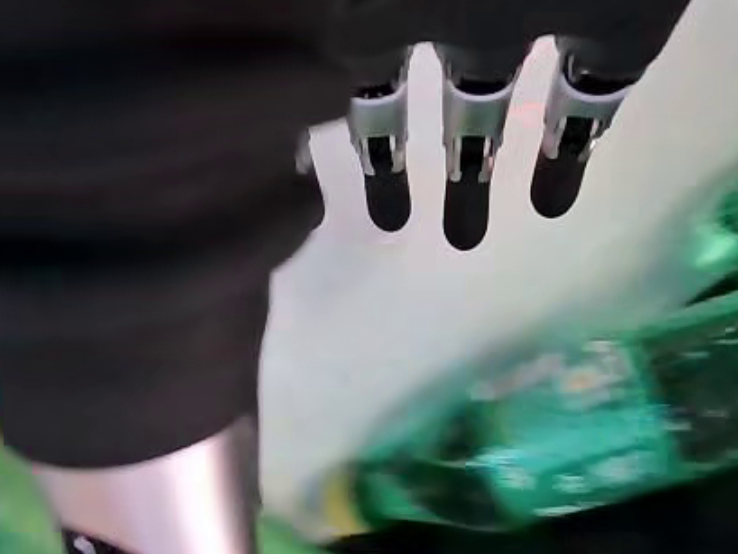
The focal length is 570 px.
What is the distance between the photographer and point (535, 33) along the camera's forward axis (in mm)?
75

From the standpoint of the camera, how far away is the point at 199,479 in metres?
0.07

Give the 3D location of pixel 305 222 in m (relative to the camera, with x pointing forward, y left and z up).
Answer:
(0.065, 0.007, 0.006)

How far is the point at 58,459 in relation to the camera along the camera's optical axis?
62 mm

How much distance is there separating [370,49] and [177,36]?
3.1 cm

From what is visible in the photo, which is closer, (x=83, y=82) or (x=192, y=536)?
(x=83, y=82)

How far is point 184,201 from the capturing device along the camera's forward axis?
5.3cm

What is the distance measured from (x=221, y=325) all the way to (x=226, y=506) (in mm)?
25

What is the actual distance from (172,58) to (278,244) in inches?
0.80

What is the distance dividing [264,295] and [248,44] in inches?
1.03

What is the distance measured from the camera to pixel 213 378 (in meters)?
0.06

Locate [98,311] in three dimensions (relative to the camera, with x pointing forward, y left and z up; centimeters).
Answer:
(5.3, 2.5, -0.3)

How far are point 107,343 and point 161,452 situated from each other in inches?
0.59

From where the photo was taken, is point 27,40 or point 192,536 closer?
point 27,40

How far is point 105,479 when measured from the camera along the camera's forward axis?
0.06 meters

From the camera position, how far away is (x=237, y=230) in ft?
0.19

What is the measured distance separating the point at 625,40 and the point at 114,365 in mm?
79

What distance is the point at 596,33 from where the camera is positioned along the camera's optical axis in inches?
3.11

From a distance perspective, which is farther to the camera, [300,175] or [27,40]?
[300,175]

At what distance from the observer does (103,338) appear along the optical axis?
5.5 cm

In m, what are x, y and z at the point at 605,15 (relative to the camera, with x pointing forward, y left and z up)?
(0.076, -0.029, 0.032)
